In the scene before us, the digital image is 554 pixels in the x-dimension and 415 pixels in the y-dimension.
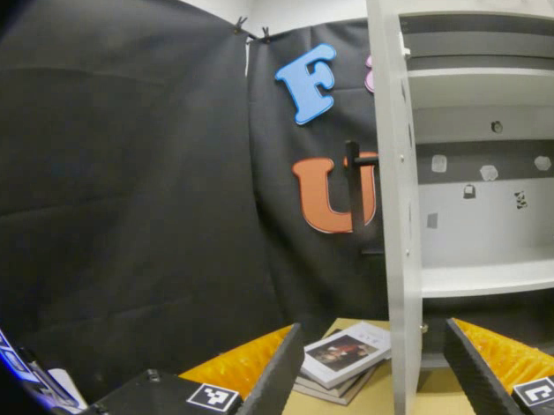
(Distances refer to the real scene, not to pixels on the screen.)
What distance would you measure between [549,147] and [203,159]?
1048 mm

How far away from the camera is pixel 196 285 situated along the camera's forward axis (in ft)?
2.938

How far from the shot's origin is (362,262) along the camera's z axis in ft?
3.258

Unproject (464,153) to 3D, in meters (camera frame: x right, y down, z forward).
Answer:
(0.458, -0.158, 0.577)

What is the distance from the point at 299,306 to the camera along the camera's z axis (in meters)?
1.144

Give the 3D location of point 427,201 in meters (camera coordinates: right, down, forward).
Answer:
(0.378, -0.017, 0.640)

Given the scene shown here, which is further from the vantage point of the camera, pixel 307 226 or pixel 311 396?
pixel 307 226

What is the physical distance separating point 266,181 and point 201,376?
1041mm

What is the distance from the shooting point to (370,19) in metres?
0.199

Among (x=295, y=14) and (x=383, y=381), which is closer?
(x=383, y=381)

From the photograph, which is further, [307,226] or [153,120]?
[307,226]

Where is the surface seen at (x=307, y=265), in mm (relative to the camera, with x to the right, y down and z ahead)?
(113, 261, 1098)

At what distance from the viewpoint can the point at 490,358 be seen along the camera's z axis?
8.0 centimetres

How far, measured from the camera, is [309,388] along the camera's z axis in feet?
1.897

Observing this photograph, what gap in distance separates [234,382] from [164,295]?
0.820 metres

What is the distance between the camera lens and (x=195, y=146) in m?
0.910

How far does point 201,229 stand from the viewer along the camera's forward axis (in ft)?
3.041

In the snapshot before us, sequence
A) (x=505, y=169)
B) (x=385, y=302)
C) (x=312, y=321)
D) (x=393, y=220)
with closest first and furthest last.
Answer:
(x=393, y=220) < (x=505, y=169) < (x=385, y=302) < (x=312, y=321)

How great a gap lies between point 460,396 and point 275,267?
877 mm

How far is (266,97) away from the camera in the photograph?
3.537 feet

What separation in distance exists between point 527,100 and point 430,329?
2.305 feet

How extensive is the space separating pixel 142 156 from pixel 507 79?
935 millimetres

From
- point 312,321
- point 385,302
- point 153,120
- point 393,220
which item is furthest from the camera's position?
point 312,321
